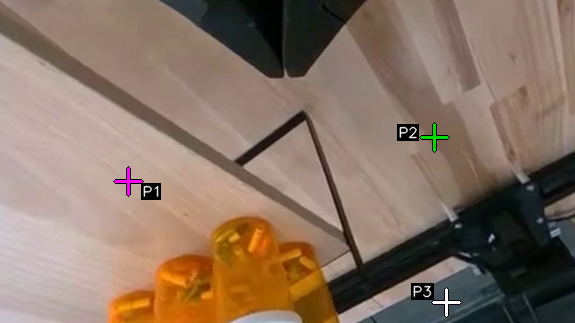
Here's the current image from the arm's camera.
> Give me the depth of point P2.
18.4 inches from the camera.
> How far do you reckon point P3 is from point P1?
Estimated: 124.8 inches.
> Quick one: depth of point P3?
Looks like 117.8 inches.
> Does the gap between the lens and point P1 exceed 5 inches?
yes
